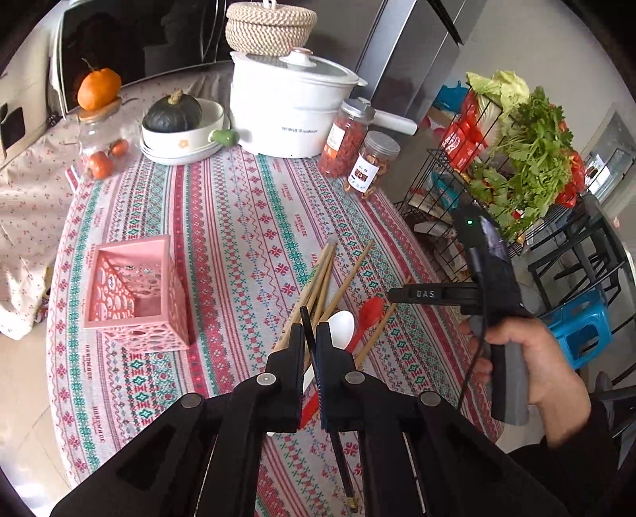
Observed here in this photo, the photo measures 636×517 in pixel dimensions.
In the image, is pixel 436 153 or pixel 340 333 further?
pixel 436 153

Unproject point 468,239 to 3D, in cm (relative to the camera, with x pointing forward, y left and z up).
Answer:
(20.1, -15.3, 2.8)

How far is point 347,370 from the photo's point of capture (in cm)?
8.1

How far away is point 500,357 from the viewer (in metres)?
0.172

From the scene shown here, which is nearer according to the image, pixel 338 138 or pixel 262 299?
pixel 262 299

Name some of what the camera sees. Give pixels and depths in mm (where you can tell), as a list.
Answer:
- squash (179, 119): 295 mm
- pink perforated utensil holder (134, 294): 222 mm
- woven basket (270, 28)
- white cooker (289, 107): 325 mm
- black chopstick (341, 457)
- red spoon (367, 313): 296 mm

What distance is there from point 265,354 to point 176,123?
36.5 cm

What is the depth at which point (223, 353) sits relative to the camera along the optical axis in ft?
0.768

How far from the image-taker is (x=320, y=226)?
1.196ft

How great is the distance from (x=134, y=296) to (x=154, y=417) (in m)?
0.136

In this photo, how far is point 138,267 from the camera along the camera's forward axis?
0.190m

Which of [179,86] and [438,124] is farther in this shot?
[438,124]

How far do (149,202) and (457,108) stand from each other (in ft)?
9.453

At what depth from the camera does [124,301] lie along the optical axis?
196 millimetres

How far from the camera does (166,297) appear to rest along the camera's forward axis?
15.3 cm

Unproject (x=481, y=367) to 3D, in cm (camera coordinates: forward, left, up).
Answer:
(18.8, -17.4, -10.0)

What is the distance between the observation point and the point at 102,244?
0.510 ft

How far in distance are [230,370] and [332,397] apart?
192 mm
